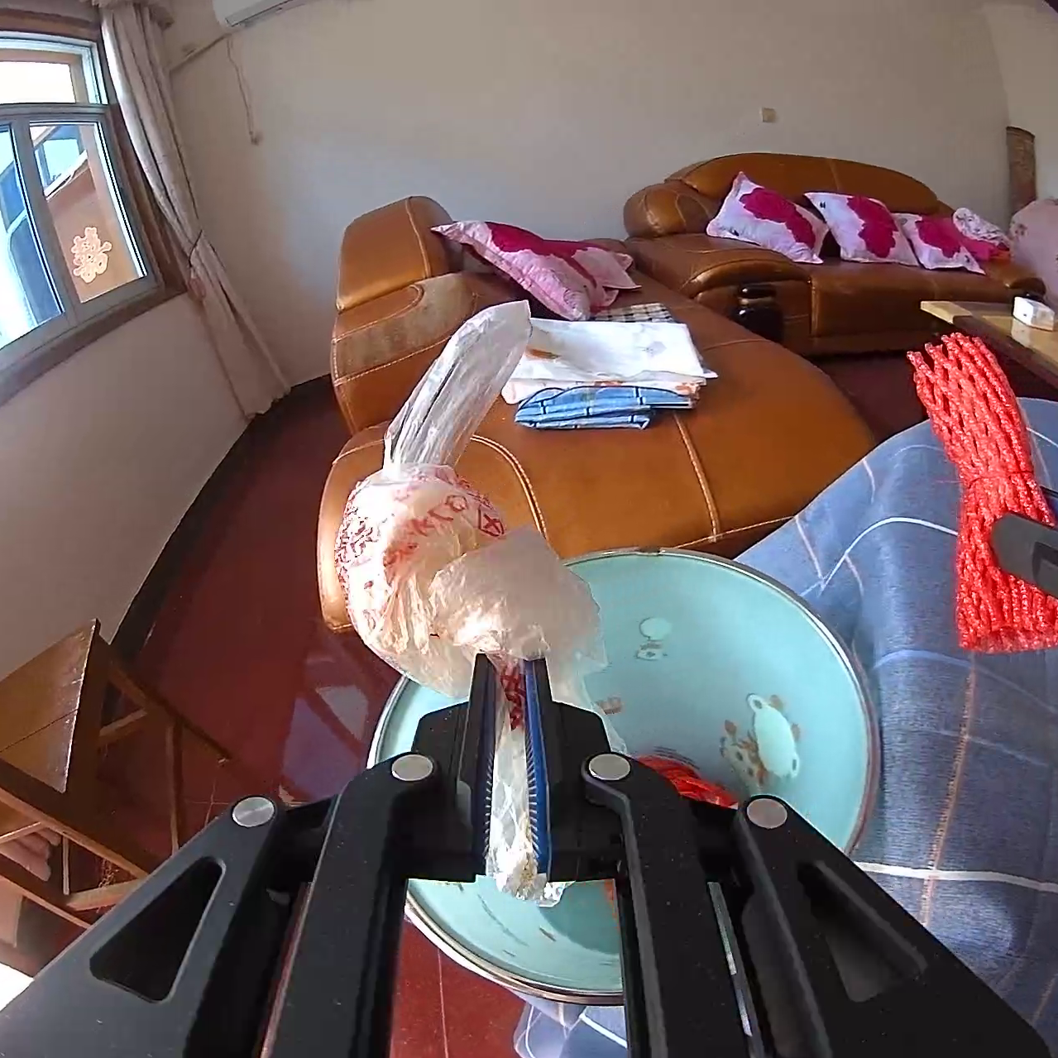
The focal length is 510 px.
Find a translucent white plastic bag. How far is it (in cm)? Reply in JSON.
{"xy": [439, 584], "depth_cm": 11.6}
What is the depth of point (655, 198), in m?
1.811
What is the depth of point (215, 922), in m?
0.042
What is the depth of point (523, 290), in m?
1.259
